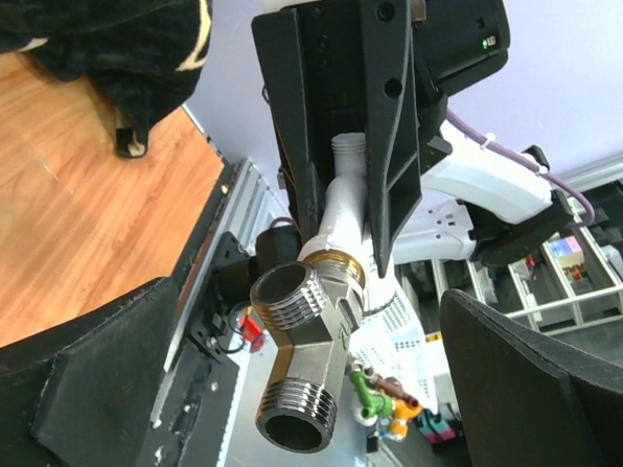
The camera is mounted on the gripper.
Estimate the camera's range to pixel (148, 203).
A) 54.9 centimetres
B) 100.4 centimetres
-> A) 54.9 centimetres
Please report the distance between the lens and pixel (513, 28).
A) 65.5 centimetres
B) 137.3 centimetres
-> A) 65.5 centimetres
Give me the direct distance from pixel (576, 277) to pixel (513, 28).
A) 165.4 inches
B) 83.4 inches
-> A) 165.4 inches
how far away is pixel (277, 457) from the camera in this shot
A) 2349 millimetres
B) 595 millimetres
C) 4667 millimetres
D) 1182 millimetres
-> B) 595 millimetres
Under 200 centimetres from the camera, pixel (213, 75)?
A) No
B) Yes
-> B) Yes
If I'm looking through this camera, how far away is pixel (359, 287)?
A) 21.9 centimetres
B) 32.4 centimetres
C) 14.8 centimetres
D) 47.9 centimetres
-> C) 14.8 centimetres
